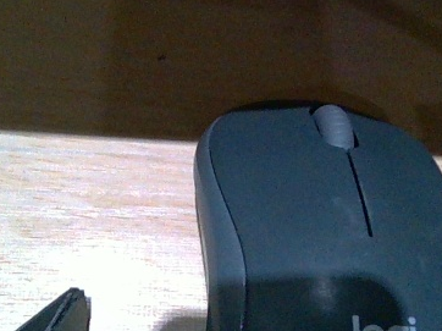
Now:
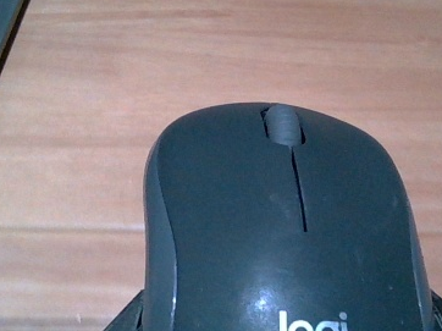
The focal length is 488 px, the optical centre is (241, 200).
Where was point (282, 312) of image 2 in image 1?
moved
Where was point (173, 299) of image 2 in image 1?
moved
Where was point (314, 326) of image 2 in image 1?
moved
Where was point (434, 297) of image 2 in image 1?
on the gripper
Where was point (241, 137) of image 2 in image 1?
moved
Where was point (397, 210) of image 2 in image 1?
on the gripper
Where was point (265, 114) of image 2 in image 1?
on the gripper
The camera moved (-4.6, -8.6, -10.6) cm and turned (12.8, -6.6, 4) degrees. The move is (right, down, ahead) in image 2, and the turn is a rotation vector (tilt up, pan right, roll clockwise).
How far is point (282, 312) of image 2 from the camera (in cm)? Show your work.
In image 1: it moved, so can't triangulate
Depth by eye ~ 7.7 cm
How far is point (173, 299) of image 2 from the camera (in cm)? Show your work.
In image 1: it moved, so can't triangulate
Depth by eye ~ 8.0 cm
